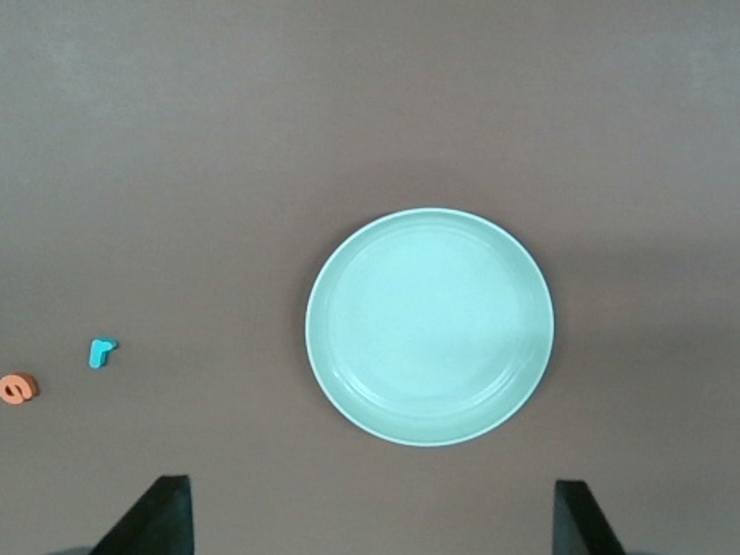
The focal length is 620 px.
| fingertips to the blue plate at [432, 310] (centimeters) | 34.4 |
